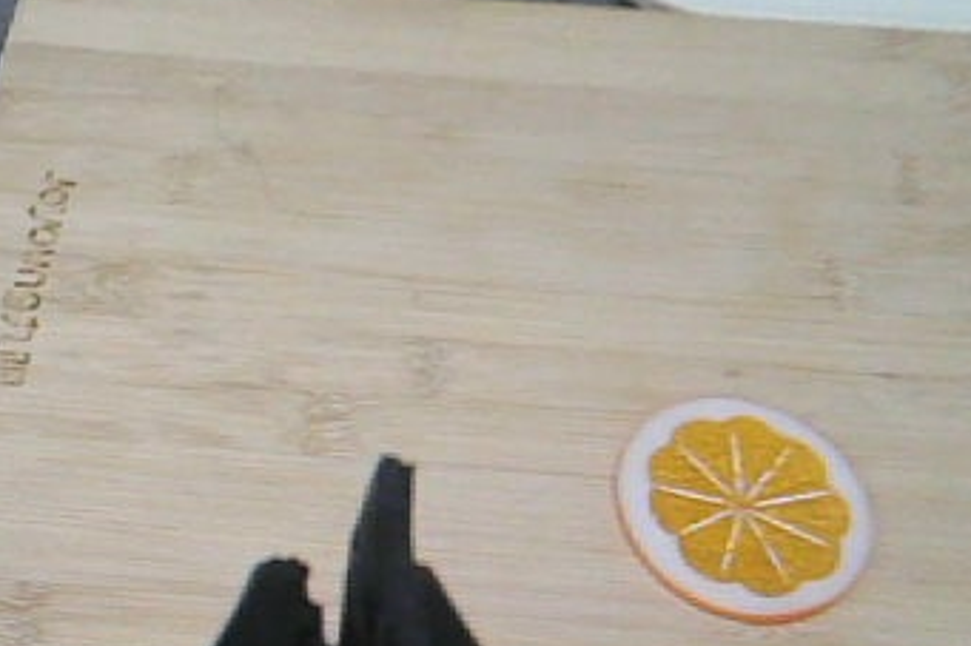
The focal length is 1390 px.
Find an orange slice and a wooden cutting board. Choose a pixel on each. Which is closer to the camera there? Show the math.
Orange slice: at (744, 507), depth ≈ 32.1 cm
Wooden cutting board: at (277, 237), depth ≈ 36.9 cm
Comparison: 32.1 < 36.9
Closer to the camera: orange slice
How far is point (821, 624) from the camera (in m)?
0.309
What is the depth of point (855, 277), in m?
0.367
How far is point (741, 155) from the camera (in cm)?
39.2
